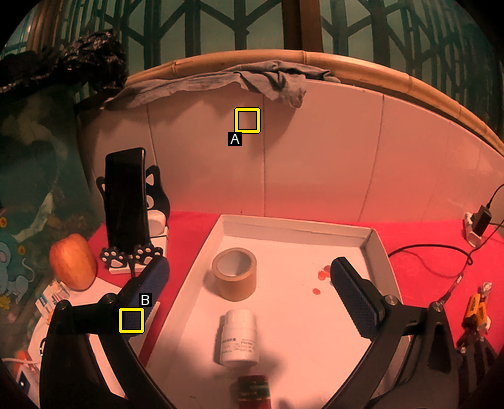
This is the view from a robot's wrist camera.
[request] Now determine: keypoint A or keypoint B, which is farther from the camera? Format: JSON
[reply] {"estimate": "keypoint A"}
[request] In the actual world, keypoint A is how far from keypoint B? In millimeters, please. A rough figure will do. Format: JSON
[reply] {"estimate_mm": 283}
